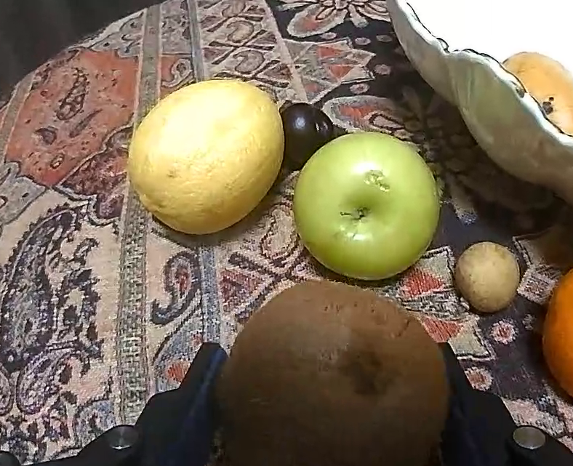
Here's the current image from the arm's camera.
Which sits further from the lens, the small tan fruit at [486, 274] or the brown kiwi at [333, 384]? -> The small tan fruit is deeper.
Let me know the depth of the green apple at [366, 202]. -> 13.0 cm or so.
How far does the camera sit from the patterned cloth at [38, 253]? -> About 18.0 cm.
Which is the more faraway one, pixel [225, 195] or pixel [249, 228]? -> Probably pixel [249, 228].
